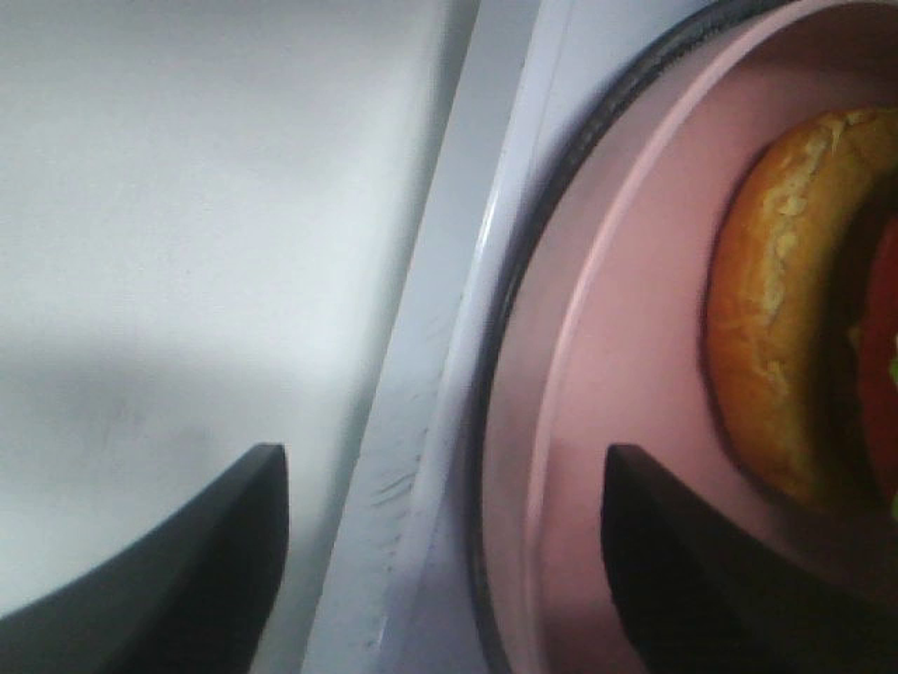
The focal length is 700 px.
Prompt: How far in front of the end effector tip, along its axis, is the pink plate at pixel <599, 358>?
Response: About 2.1in.

Prompt: State whether the pink plate at pixel <599, 358> appears left or right of the gripper.
Response: Right for the pink plate at pixel <599, 358>.

